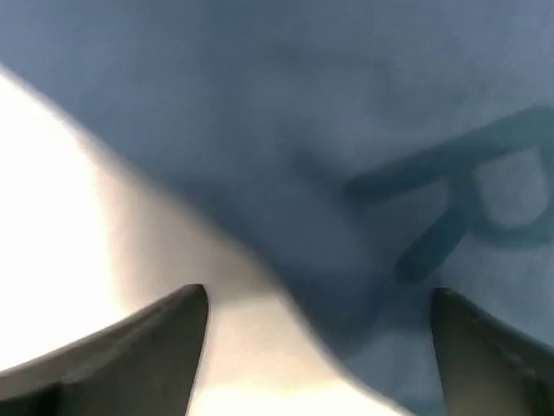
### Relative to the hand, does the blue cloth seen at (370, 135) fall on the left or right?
Right

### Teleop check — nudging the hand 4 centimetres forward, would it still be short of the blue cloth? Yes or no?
No

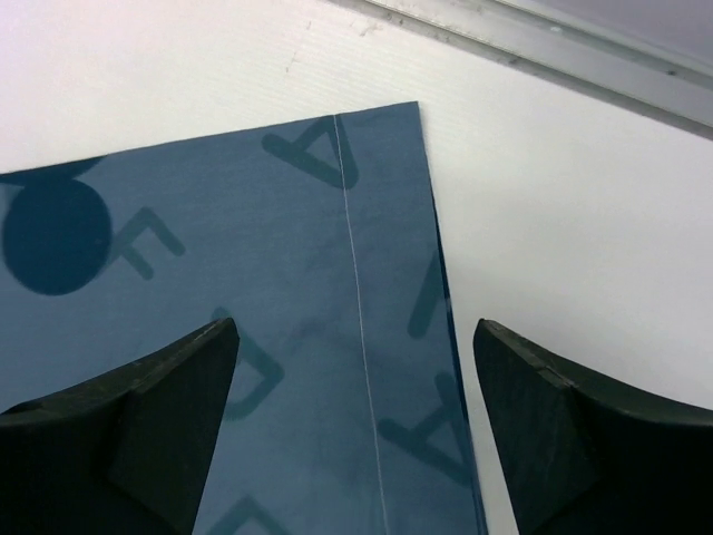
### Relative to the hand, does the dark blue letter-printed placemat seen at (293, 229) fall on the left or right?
Left

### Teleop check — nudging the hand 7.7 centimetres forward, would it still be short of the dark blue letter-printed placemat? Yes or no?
Yes

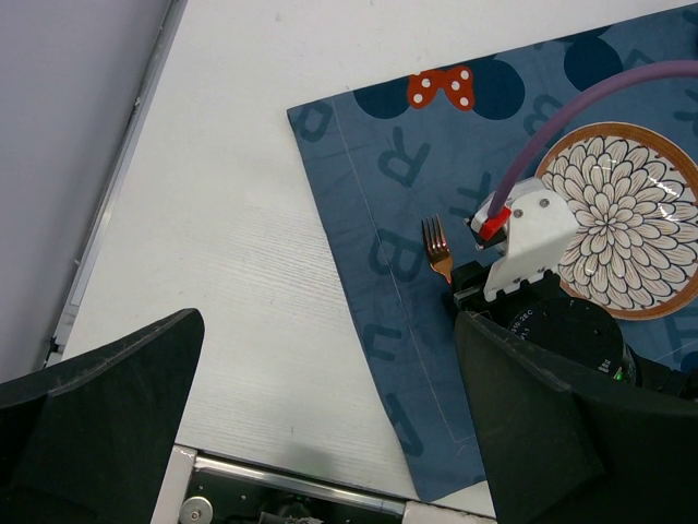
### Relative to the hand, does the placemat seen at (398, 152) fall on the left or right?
Right

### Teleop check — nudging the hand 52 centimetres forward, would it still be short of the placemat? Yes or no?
No

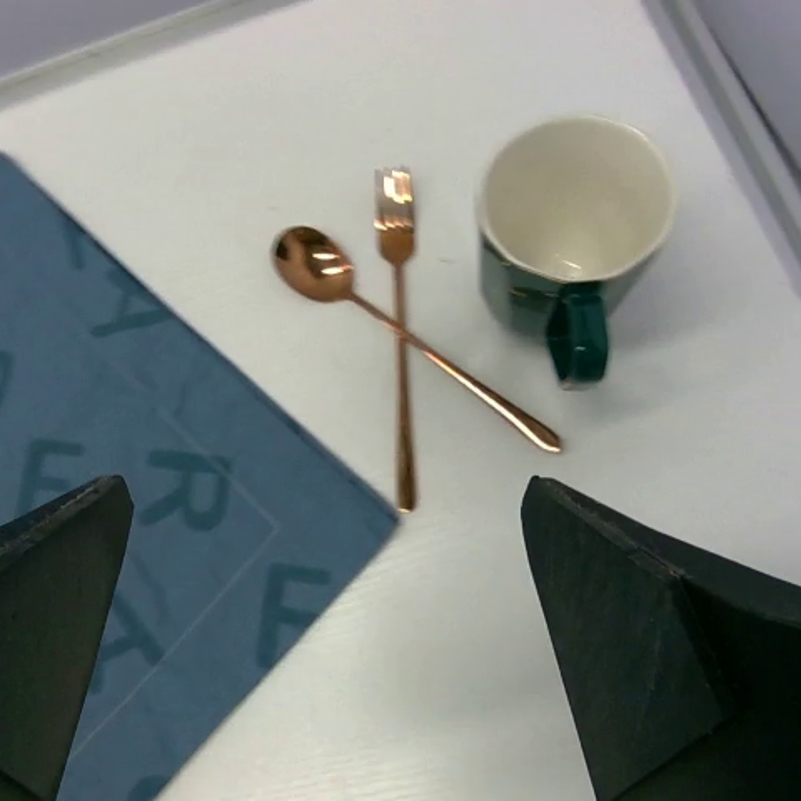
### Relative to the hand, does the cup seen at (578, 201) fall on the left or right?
Right

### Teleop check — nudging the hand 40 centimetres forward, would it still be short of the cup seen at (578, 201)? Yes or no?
No

